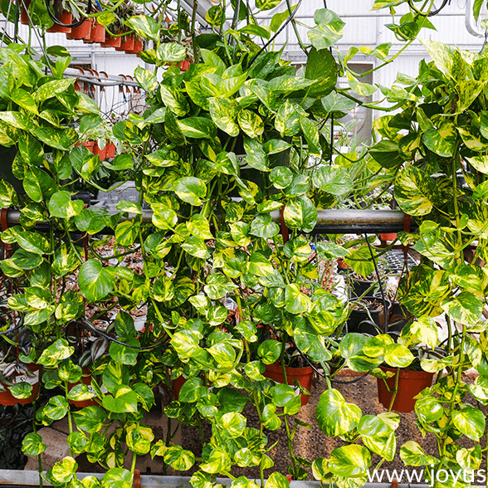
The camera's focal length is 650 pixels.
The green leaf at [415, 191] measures 0.10 m across.
